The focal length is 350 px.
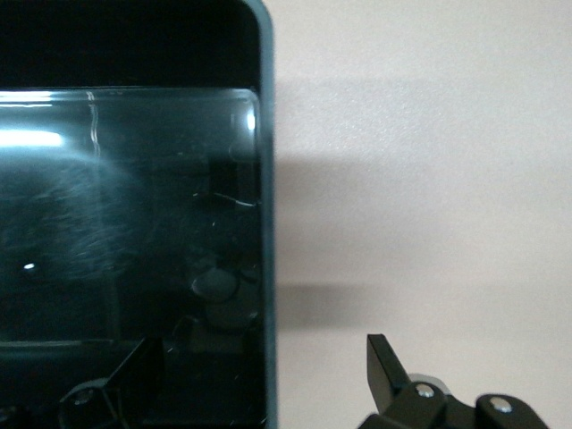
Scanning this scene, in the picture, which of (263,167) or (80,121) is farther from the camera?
(80,121)

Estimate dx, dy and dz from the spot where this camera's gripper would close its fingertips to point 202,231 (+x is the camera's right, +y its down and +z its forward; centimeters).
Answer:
(-4.3, -5.0, 5.3)

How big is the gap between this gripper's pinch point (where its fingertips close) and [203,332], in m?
0.08

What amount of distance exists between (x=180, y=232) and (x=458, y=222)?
17.4 centimetres

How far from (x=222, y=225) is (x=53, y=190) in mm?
108

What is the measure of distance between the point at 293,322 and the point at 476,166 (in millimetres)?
150

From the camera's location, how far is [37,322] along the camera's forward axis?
0.23 meters

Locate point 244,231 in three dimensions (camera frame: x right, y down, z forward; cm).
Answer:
(-2.7, 0.9, 21.7)

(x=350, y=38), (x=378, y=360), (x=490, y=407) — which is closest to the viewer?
(x=490, y=407)

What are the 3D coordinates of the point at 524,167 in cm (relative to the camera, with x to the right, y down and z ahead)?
(14.2, -2.9, 20.7)

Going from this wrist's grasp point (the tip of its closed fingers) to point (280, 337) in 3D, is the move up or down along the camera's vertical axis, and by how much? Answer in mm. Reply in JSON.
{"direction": "down", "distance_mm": 22}

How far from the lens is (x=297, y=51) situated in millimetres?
196

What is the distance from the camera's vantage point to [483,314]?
0.738ft

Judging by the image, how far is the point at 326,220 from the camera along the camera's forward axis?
214mm

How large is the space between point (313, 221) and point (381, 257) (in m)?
0.05

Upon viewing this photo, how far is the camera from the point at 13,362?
8.94 inches

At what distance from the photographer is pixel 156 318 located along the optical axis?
0.742ft

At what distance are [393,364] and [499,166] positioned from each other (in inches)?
5.86

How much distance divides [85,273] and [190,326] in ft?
0.25

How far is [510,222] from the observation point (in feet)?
0.70

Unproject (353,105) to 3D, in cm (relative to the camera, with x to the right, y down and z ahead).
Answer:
(3.8, -6.5, 20.1)

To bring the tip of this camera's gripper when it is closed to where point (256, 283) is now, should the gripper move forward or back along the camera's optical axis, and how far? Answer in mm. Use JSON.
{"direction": "forward", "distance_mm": 59}

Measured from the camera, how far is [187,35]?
131 millimetres

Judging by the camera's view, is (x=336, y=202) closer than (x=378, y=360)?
No

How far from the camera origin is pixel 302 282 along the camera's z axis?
22.3cm

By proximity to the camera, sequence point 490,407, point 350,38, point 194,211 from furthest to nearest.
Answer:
point 194,211 > point 350,38 > point 490,407

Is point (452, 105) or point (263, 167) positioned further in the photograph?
point (452, 105)
